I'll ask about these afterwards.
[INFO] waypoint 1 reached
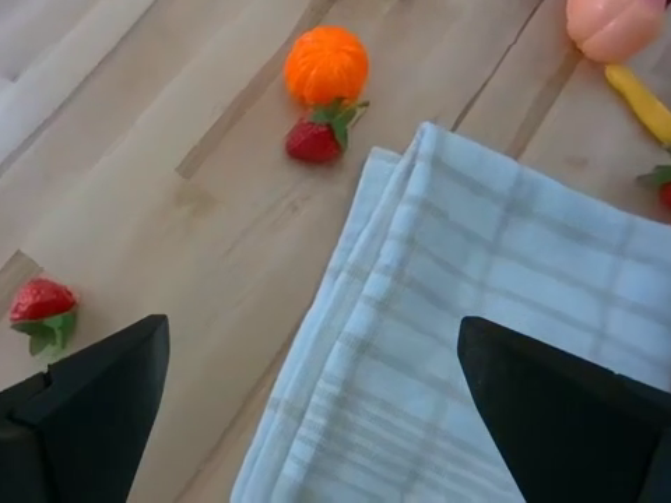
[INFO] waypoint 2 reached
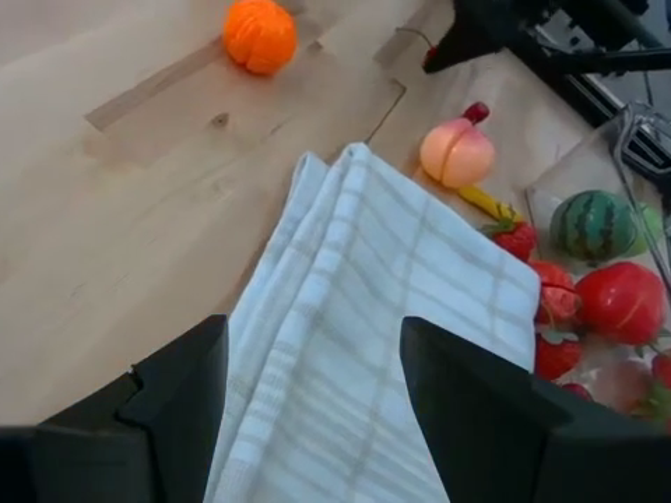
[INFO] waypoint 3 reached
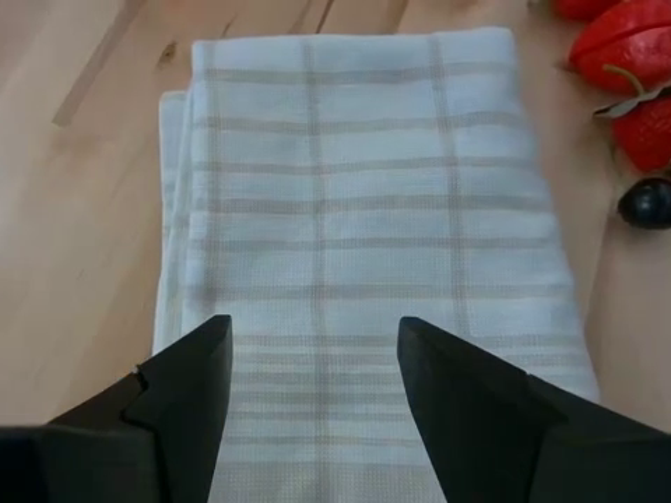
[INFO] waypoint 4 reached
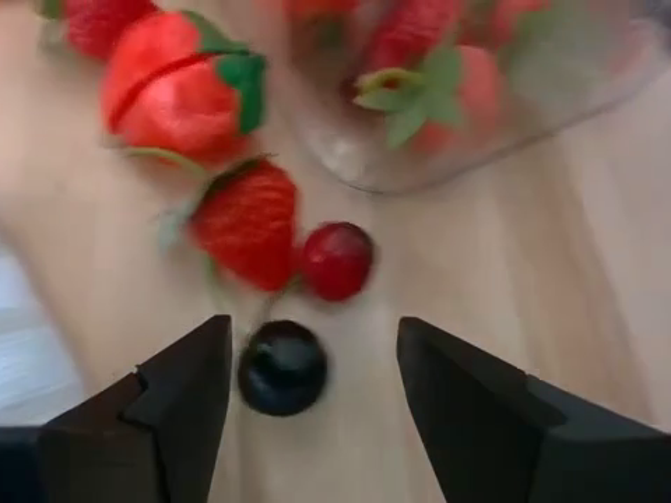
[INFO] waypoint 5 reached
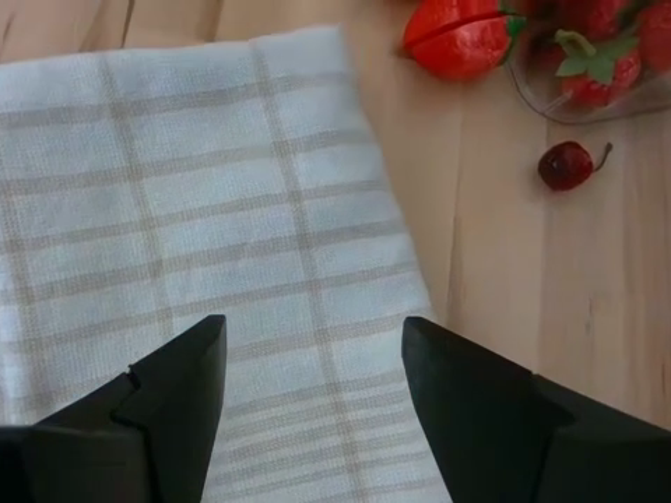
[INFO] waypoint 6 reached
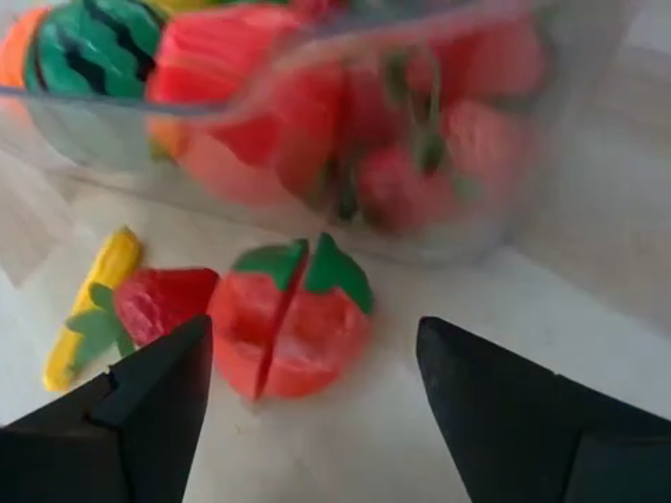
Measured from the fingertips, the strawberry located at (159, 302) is 57 millimetres away.
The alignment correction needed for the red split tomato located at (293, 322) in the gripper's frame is 6 millimetres left and 3 millimetres up.
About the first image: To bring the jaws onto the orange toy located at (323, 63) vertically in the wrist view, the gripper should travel 72 millimetres up.
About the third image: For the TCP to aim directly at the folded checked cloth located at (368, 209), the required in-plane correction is 32 millimetres right and 4 millimetres up.
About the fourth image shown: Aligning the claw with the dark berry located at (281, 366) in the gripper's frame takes 8 millimetres left and 9 millimetres down.
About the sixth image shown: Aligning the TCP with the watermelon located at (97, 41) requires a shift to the left.
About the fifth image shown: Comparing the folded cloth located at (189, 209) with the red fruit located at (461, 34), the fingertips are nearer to the folded cloth.
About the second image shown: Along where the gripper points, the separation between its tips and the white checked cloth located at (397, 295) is 130 millimetres.
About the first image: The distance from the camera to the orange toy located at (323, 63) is 270 millimetres.
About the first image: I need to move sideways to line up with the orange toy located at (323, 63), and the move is 18 millimetres right.
